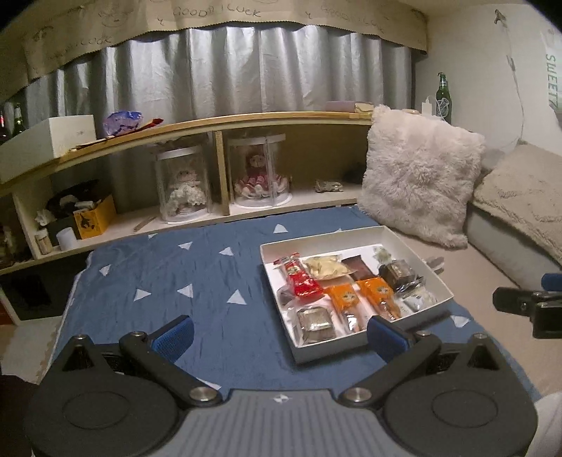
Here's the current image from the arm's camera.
Guess how far pixel [257, 384] is from the lens. Roughly is fine.

344 millimeters

I want to know how far pixel [338, 354] is from the camera. Roughly is fine.

385 millimeters

Camera-wise, pixel [497, 179] or pixel [215, 375], which is closer?

Pixel [215, 375]

Say whether pixel [320, 386] sits closer to the lens than pixel [127, 70] does.

Yes

What's the depth to pixel [428, 103]? Roughly is fine.

782 millimeters

Give an estimate of the distance between pixel [338, 354] and pixel [257, 384]. Roughly is fine.

134 millimeters

